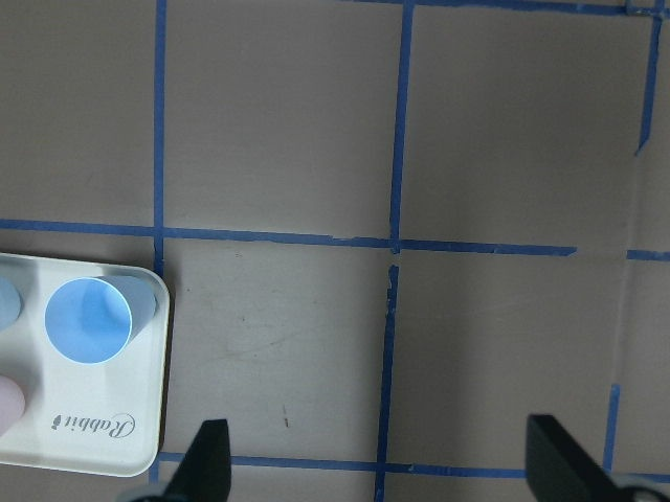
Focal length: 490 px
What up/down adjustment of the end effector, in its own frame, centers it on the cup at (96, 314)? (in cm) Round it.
4 centimetres down
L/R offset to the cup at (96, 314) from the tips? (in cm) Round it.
25 centimetres left
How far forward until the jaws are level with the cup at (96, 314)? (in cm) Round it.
31 centimetres
